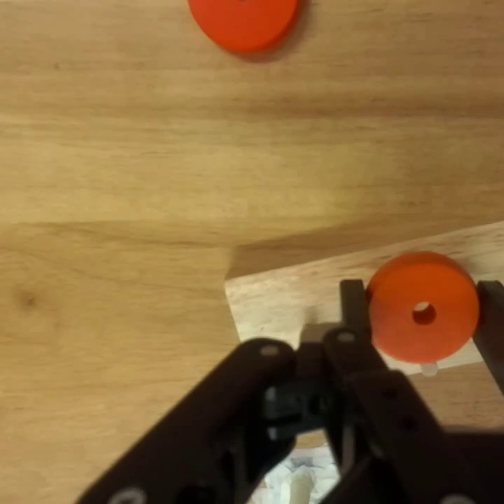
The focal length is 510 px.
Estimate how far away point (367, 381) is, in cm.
10.0
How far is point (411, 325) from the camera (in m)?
0.16
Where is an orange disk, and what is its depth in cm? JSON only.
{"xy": [423, 292], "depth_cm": 15.7}
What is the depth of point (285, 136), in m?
0.18
